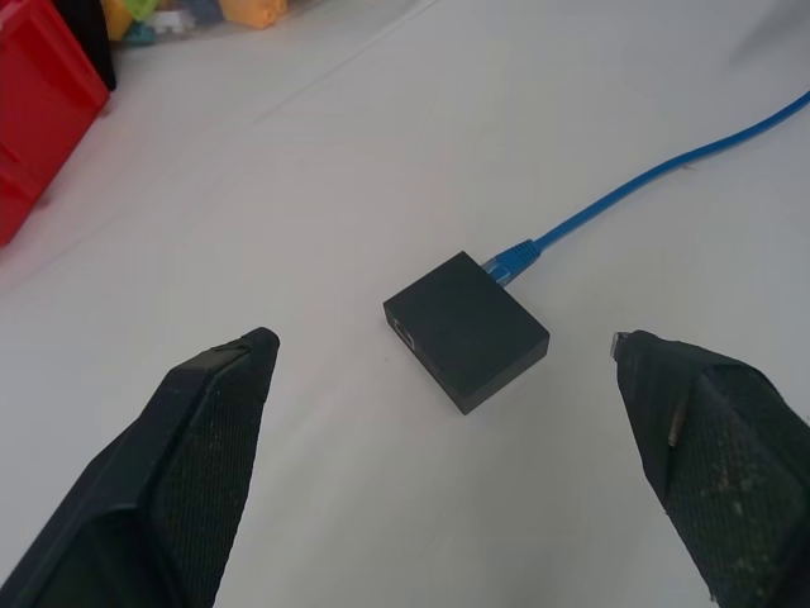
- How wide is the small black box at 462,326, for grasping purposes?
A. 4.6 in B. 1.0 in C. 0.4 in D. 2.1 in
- D
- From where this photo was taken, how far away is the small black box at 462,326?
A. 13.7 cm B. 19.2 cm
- B
